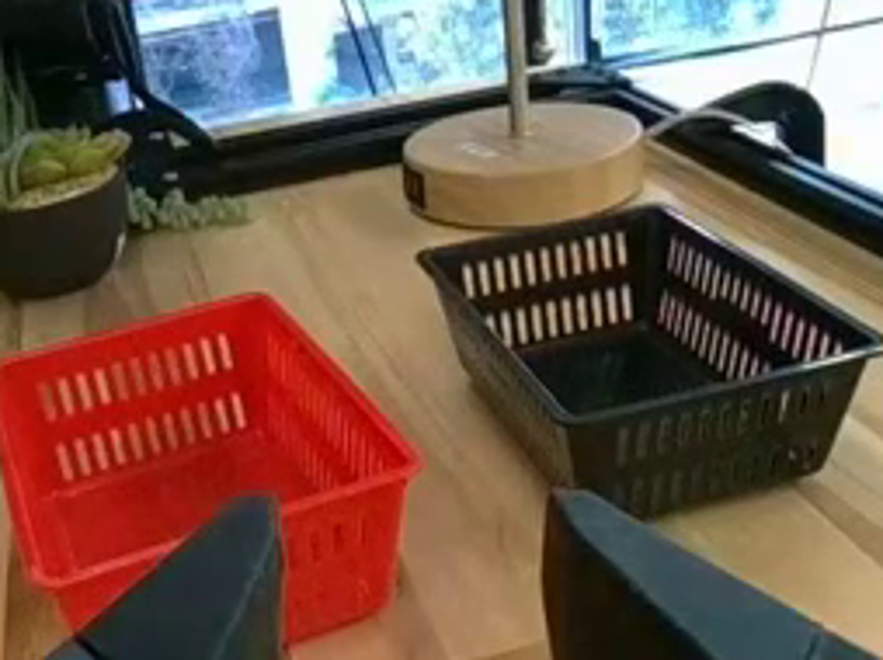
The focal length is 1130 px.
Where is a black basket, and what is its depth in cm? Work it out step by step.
Pixel: (662, 363)
Edge pixels: (443, 250), (821, 465)
Span in the image = √((821 - 443)² + (465 - 250)²) = 435 px
True span ≈ 17.3 cm
Depth = focal length · true span / span in the image = 1130 · 17.3 / 435 = 44.9 cm
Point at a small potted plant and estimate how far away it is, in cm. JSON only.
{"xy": [22, 182], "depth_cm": 60.0}
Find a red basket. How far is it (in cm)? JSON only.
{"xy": [192, 411], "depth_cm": 44.8}
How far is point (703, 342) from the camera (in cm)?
46.5
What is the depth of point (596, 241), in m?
0.494
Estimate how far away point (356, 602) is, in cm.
34.6
